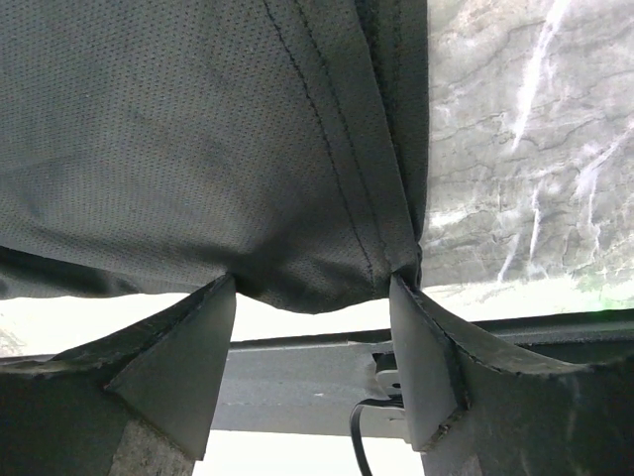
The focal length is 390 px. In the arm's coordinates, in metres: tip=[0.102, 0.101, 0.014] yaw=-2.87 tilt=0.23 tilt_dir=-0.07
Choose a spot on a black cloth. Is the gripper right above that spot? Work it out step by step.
Black cloth: pixel (192, 141)
Going straight down, the gripper lands at: (311, 284)
Error right in the picture ≈ -0.034 m
Error up in the picture ≈ 0.057 m
Picture right, in the arm's axes = (cos(yaw), sin(yaw)) = (cos(-2.87), sin(-2.87)) = (-0.963, -0.268)
Picture up, in the arm's axes = (-sin(yaw), cos(yaw)) = (0.268, -0.963)
Move = error right × picture right + error up × picture up = -0.034 × (-0.963, -0.268) + 0.057 × (0.268, -0.963) = (0.048, -0.046) m
Goal = tip + move = (0.102, 0.101) + (0.048, -0.046) = (0.150, 0.055) m
Distance to move = √(0.048² + (-0.046)²) = 0.066 m
Lined up (within 0.02 m)? 0.066 ≥ 0.02, so no
